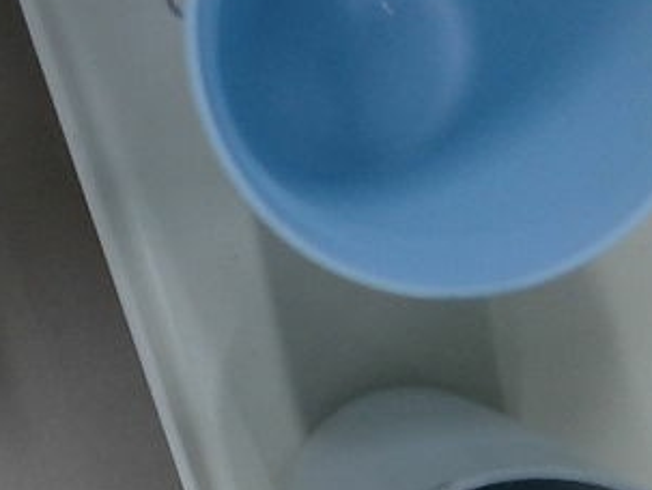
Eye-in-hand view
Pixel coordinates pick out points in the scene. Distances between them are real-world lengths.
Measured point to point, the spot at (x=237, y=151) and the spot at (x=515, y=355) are 11 cm apart.
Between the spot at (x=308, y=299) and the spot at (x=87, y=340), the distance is 5 cm.
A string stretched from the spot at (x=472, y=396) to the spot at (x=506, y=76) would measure 8 cm.
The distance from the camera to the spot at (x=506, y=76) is 20 cm.
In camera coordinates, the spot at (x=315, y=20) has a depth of 21 cm.
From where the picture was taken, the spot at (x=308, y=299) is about 23 cm away.
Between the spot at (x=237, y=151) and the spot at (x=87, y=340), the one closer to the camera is the spot at (x=237, y=151).
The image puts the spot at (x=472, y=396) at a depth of 24 cm.
